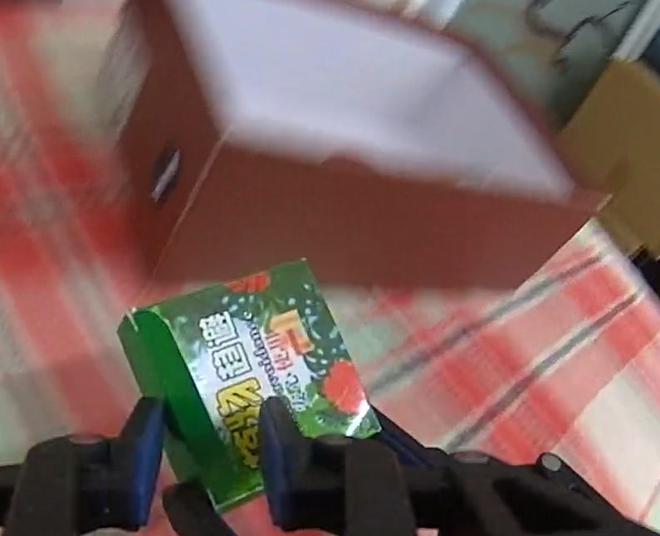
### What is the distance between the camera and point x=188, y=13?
245 millimetres.

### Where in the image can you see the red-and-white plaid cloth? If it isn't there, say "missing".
x=518, y=367

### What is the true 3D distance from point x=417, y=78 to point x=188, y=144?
263 millimetres.

